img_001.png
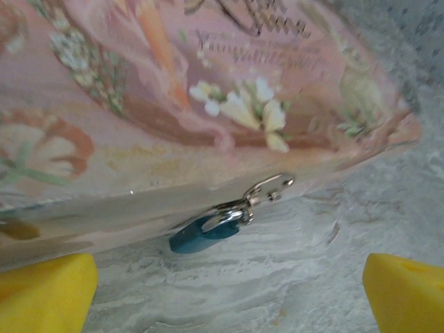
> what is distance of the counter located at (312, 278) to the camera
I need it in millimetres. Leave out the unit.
180
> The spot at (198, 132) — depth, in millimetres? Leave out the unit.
79
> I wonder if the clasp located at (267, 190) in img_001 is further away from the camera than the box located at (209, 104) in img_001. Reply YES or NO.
YES
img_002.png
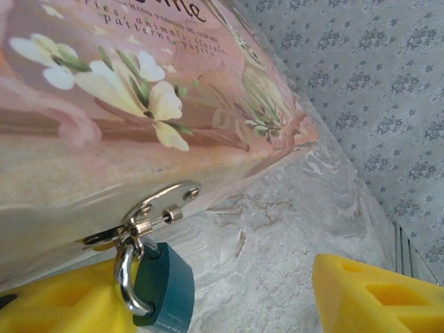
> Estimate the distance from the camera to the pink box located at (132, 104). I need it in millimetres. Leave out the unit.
62
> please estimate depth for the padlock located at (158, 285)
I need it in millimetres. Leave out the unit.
79
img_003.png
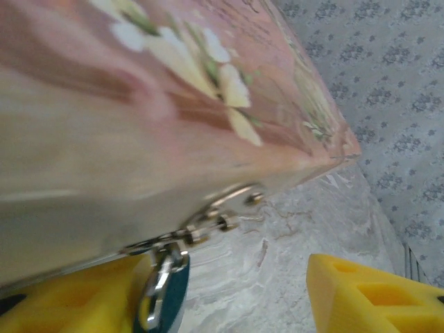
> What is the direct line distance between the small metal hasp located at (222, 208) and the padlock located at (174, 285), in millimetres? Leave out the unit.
27
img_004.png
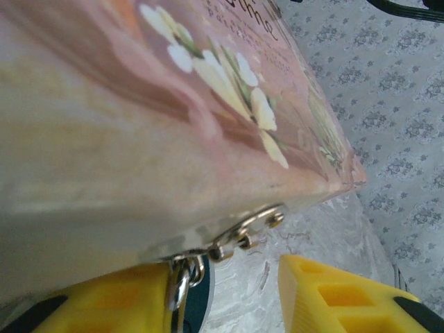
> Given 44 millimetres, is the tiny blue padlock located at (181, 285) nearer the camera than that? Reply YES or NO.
NO
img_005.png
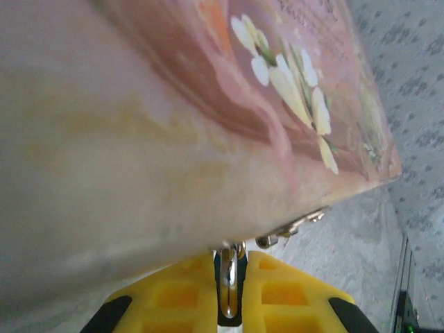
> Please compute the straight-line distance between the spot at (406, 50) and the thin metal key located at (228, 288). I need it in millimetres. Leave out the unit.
681
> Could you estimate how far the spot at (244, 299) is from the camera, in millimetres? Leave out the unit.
61
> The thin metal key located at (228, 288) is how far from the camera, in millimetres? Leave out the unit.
65
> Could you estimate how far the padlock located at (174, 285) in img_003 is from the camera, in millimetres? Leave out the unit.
74
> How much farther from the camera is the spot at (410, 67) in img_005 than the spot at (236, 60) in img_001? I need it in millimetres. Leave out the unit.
462
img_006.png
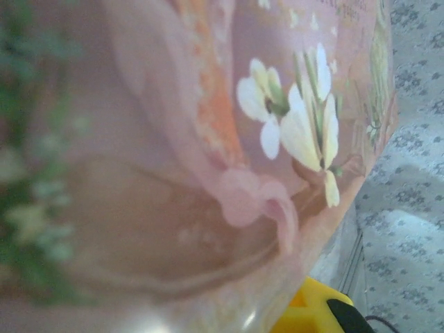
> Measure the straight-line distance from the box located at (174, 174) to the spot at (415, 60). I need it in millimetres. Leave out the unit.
607
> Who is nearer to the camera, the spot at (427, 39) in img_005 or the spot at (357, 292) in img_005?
spot at (357, 292) in img_005
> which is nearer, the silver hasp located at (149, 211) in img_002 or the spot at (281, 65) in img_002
silver hasp located at (149, 211) in img_002
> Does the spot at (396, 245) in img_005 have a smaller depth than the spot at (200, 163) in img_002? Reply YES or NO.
NO
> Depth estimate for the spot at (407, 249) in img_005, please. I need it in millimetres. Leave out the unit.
582
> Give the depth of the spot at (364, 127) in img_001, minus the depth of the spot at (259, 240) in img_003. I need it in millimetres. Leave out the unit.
-64
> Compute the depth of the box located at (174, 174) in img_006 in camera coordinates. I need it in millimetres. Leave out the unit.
47
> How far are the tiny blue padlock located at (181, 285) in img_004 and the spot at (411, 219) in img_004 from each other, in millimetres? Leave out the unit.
656
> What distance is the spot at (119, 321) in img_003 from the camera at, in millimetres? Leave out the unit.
68
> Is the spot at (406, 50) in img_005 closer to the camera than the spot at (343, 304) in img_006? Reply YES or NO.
NO
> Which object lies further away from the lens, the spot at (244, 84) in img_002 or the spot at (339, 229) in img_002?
spot at (339, 229) in img_002
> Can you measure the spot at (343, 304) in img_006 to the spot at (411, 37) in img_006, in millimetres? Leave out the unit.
596
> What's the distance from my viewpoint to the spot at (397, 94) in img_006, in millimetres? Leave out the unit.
523
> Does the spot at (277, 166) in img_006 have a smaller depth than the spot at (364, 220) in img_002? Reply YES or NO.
YES
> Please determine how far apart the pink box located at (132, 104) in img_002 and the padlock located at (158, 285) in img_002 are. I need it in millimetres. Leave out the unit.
52
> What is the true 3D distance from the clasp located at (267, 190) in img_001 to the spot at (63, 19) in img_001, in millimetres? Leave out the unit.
87
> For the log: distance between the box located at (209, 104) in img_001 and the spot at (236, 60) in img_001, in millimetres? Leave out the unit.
28
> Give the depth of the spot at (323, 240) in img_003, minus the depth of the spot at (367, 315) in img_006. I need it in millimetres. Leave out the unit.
-378
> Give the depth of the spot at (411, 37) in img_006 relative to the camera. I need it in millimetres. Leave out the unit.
491
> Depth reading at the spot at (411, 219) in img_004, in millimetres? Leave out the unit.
578
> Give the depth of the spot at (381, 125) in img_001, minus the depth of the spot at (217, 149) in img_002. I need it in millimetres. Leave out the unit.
57
